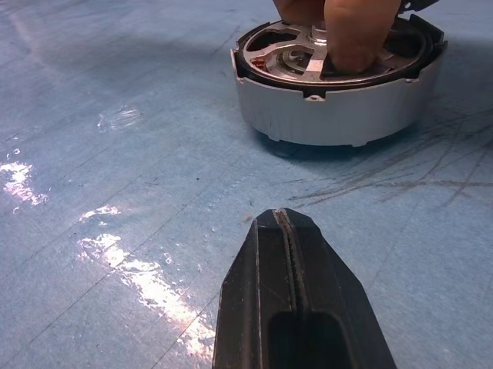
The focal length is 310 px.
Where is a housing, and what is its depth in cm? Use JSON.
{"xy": [340, 108], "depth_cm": 13.2}
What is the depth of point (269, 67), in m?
0.151
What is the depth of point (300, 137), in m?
0.147
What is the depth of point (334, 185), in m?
0.145
